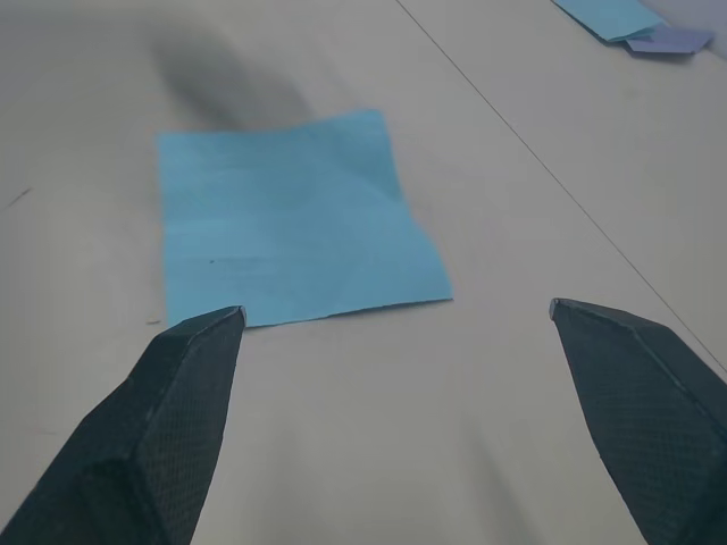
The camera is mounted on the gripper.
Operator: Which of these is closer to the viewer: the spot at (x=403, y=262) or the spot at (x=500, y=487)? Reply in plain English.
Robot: The nearer one is the spot at (x=500, y=487).
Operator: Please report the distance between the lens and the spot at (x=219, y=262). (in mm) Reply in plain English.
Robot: I'd say 227 mm.
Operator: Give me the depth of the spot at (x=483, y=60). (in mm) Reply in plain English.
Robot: Somewhere near 392 mm.
